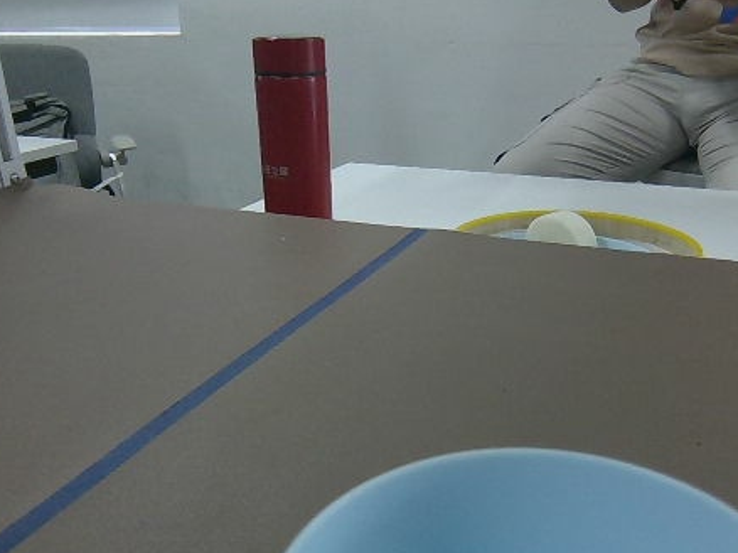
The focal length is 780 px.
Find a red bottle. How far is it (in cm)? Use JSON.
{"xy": [292, 76], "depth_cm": 67.4}
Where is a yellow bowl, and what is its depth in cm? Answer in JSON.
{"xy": [654, 236], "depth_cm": 72.0}
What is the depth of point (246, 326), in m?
0.422
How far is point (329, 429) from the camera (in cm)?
32.2
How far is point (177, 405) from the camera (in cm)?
34.3
